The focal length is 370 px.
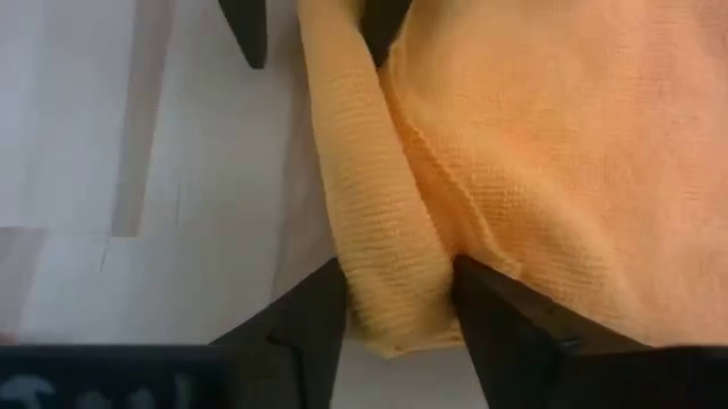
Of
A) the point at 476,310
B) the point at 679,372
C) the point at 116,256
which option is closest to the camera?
the point at 679,372

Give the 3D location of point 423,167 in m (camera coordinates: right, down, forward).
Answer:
(0.018, -0.012, 0.109)

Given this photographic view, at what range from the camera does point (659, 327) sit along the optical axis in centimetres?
10.6

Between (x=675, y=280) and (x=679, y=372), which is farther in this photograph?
(x=675, y=280)

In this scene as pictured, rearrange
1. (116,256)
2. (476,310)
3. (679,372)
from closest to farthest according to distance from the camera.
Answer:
(679,372) → (476,310) → (116,256)

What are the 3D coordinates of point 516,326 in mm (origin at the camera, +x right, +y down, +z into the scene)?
(29, 23, 69)

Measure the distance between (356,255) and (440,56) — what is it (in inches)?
2.65

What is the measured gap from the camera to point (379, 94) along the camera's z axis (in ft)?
0.346

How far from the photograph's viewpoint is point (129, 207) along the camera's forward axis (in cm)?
11.2

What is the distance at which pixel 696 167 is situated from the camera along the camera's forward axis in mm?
112

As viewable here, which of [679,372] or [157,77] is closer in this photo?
[679,372]

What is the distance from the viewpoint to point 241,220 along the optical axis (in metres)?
0.112

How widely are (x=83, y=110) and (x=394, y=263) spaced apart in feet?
0.356

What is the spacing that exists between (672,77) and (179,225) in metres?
0.161

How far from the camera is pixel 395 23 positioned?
107 millimetres

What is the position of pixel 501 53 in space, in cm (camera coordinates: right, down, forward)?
(4.4, -4.9, 11.7)

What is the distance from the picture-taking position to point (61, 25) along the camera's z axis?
12.0cm

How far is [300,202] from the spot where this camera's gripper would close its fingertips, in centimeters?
3.5

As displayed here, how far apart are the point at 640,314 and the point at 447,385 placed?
0.195 feet

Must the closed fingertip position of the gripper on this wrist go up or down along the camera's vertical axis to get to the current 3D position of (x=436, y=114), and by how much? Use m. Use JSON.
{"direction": "up", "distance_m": 0.047}

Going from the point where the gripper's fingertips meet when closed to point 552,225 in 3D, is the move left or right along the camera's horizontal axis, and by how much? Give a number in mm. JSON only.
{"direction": "right", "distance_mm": 43}

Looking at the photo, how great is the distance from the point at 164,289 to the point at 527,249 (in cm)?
10.7

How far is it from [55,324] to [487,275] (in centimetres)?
12.3

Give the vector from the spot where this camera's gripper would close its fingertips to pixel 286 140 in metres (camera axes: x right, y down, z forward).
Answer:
(-0.034, -0.039, 0.006)

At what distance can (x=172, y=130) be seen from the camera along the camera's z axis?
115 mm

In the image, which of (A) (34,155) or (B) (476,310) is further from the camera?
(A) (34,155)

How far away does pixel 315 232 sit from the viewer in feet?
0.365
